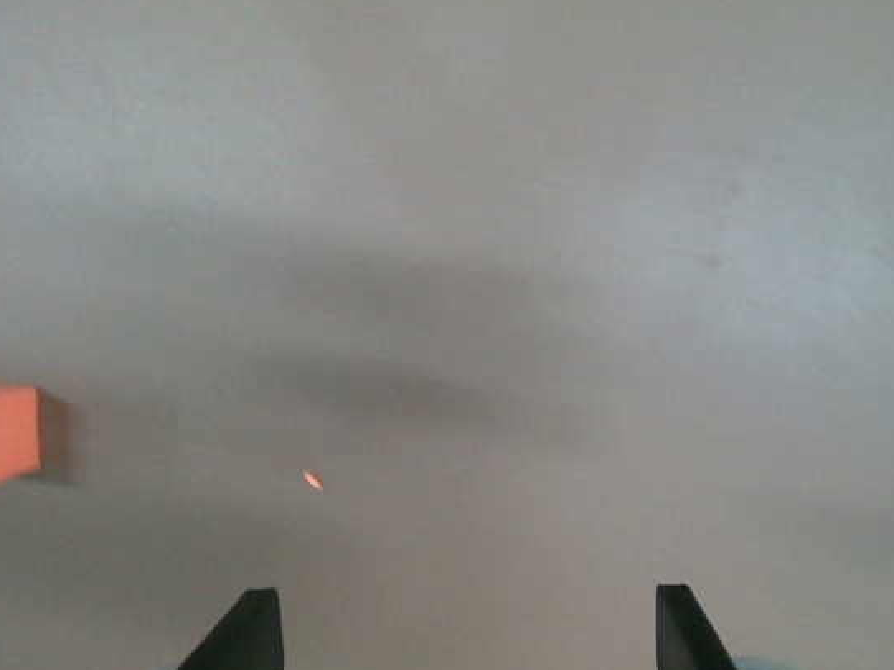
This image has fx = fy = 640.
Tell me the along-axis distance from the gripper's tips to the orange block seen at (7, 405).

I'd say 0.276 meters.

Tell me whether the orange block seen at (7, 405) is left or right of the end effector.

Should be left.

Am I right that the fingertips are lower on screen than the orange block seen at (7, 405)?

Yes.

